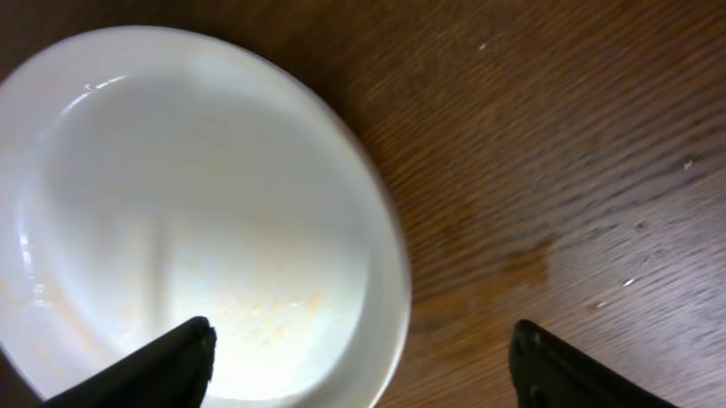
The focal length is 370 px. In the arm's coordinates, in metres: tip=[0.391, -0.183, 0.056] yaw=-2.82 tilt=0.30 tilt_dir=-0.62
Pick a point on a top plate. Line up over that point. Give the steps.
Top plate: at (194, 215)
Going straight down, the gripper lands at: (385, 260)
Error right in the picture ≈ -0.090 m
Error up in the picture ≈ 0.013 m
Picture right, in the arm's axes = (cos(yaw), sin(yaw)) = (cos(-2.82), sin(-2.82)) = (-0.949, -0.316)
Picture up, in the arm's axes = (-sin(yaw), cos(yaw)) = (0.316, -0.949)
Move = error right * picture right + error up * picture up = -0.090 * (-0.949, -0.316) + 0.013 * (0.316, -0.949) = (0.090, 0.016) m
Target = tip + move = (0.391, -0.183) + (0.090, 0.016) = (0.481, -0.167) m
Distance to move = sqrt(0.090^2 + 0.016^2) = 0.091 m
Lined up to begin with (within 0.02 m)? 0.091 >= 0.02, so no
